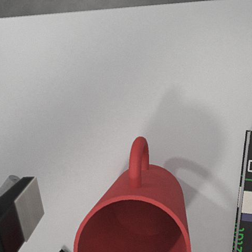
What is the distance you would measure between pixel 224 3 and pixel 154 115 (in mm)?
144

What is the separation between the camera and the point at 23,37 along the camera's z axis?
0.30 metres

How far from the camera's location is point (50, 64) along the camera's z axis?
29.9 centimetres

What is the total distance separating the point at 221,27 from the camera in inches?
10.32

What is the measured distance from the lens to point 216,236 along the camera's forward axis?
27.4 cm

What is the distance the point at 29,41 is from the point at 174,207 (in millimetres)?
244

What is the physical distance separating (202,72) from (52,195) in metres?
0.22

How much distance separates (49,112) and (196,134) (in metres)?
0.17

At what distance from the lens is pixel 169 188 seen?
21.7 cm

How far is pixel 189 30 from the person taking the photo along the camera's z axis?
26.9 centimetres

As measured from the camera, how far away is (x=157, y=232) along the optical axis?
282mm

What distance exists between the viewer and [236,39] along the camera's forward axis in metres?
0.26

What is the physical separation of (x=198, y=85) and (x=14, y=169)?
0.23 meters

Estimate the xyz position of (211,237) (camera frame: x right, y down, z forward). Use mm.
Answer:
(98, 128, 275)

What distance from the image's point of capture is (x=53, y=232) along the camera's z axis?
308 mm

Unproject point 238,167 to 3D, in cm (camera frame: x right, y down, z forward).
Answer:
(12.6, 4.6, 26.6)

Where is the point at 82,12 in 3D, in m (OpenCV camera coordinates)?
(-0.047, -0.127, 0.290)
